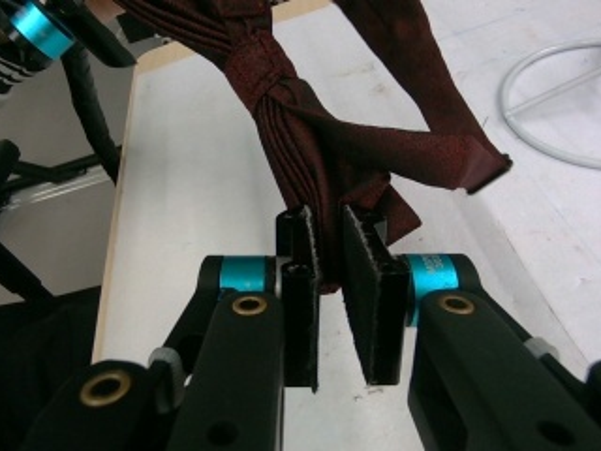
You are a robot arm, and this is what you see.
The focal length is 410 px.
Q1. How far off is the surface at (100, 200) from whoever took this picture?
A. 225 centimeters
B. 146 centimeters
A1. B.

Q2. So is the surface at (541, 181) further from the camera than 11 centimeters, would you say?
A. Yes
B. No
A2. A.

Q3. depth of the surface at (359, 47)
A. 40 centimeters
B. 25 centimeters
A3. A.

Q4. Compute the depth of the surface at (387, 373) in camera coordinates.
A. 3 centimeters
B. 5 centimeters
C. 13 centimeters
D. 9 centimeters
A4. D.

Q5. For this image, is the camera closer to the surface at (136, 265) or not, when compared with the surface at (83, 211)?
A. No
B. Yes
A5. B.

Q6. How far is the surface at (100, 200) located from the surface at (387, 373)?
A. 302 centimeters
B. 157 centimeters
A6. B.

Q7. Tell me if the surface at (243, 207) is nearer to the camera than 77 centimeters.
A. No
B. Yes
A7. B.

